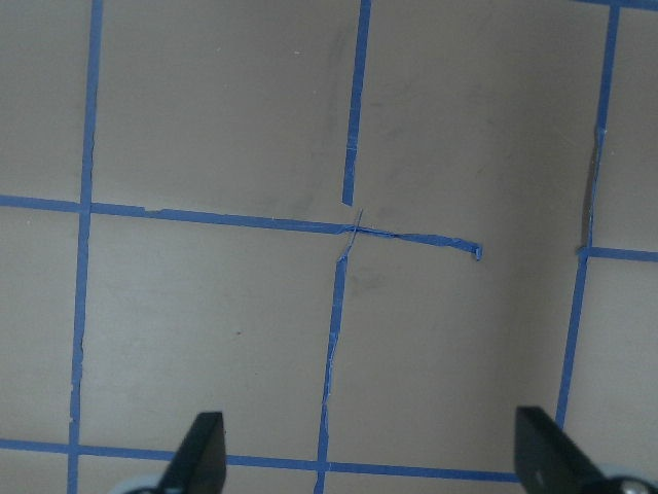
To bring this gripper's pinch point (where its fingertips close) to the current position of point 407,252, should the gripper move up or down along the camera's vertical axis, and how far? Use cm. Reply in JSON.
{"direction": "up", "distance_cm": 5.4}

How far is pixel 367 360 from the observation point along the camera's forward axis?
475 millimetres

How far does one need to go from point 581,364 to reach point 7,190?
584 millimetres

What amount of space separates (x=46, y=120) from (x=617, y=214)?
0.553 metres

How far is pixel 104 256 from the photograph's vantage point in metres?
0.454

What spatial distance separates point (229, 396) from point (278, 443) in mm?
68

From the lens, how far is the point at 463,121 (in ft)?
1.494

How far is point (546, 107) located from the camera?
457 millimetres

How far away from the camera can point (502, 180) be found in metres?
0.462

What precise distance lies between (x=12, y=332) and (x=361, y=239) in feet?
1.140

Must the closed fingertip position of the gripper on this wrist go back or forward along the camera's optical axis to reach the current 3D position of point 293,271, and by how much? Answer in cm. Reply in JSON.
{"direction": "forward", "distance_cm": 30.2}

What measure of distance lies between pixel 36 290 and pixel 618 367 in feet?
1.908

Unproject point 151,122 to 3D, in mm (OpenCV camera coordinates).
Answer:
(-166, -117, 444)

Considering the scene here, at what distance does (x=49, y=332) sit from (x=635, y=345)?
1.910 feet

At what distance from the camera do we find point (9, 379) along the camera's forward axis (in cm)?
46.1

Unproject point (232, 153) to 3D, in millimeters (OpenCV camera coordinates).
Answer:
(-92, -89, 450)

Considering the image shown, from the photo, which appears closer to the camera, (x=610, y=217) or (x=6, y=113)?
(x=6, y=113)

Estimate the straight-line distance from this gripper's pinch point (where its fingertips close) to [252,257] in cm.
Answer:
31.6

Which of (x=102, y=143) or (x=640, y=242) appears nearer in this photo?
(x=102, y=143)

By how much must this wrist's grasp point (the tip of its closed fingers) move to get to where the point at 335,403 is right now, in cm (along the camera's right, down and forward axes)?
(-0.7, 9.7, 31.7)

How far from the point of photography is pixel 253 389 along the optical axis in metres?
0.473

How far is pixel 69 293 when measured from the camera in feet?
1.496

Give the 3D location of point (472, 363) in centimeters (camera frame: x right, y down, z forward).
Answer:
(14.3, 11.5, 47.9)

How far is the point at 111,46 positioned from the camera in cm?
43.6

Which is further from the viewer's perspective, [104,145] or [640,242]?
[640,242]
